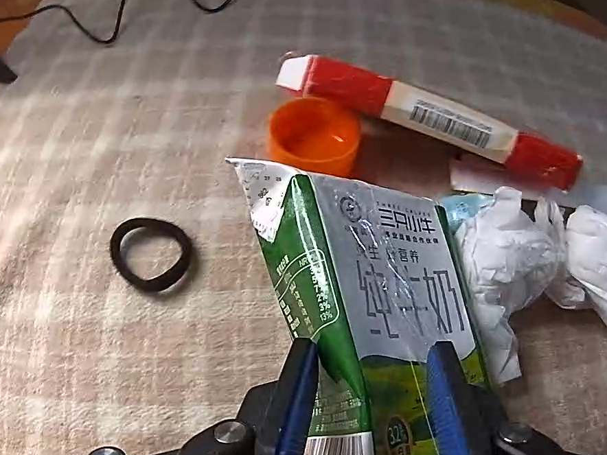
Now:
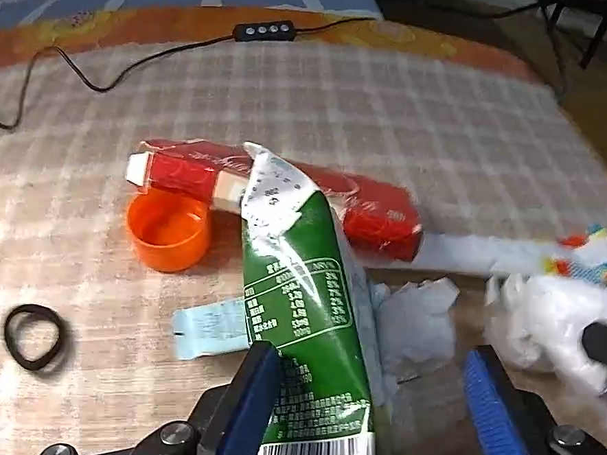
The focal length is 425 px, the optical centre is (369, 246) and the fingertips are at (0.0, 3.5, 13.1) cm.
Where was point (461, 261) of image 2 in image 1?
[598, 202]
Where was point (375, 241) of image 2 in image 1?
[544, 174]
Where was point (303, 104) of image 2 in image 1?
[427, 42]
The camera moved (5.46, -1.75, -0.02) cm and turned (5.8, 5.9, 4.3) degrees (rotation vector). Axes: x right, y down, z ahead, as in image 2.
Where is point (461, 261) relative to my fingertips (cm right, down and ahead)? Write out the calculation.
Match in image 1: (598, 202)
Lens distortion: too large to triangulate
Depth ~ 24.6 cm
Right of the camera = (x - centre x) * depth / focal length = (461 - 369) * 24.6 / 425 = 5.3 cm
Down from the camera = (y - centre y) * depth / focal length = (261 - 246) * 24.6 / 425 = 0.9 cm
From the fingertips = (right, down, depth) - fingertips = (5.3, 0.9, 24.6) - (0.0, 3.5, 13.1) = (5.3, -2.6, 11.5) cm
Between the fingers? no
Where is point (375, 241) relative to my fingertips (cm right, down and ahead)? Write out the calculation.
Match in image 1: (544, 174)
Lens distortion: too large to triangulate
Depth ~ 20.6 cm
Right of the camera = (x - centre x) * depth / focal length = (375 - 369) * 20.6 / 425 = 0.3 cm
Down from the camera = (y - centre y) * depth / focal length = (241 - 246) * 20.6 / 425 = -0.2 cm
From the fingertips = (right, down, depth) - fingertips = (0.3, -0.2, 20.6) - (0.0, 3.5, 13.1) = (0.3, -3.7, 7.5) cm
Between the fingers? no
